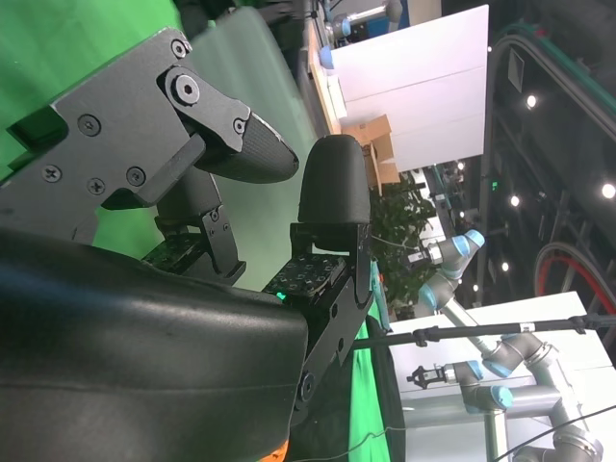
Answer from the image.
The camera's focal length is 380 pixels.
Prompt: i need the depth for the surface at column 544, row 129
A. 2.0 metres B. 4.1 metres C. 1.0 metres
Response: B

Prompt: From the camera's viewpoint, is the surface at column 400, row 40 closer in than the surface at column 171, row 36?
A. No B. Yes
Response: A

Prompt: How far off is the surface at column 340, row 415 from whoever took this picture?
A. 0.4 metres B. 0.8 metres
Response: B

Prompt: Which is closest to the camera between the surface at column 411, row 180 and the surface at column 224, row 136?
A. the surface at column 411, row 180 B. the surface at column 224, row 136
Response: B

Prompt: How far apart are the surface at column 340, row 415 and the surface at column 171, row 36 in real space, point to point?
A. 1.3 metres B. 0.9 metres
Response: B

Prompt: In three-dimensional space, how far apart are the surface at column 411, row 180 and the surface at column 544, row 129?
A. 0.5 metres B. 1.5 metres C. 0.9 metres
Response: B

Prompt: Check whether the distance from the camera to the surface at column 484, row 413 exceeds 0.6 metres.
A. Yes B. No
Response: A

